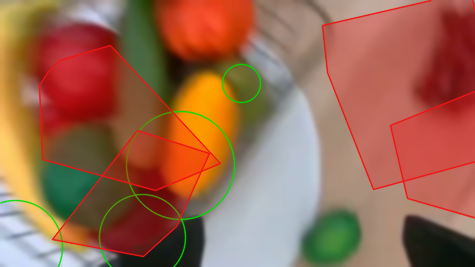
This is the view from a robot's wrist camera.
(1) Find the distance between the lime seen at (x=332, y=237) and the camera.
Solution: 29.6cm
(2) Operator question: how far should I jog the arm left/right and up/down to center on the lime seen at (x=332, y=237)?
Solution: Right by 4.1cm; down by 10.2cm
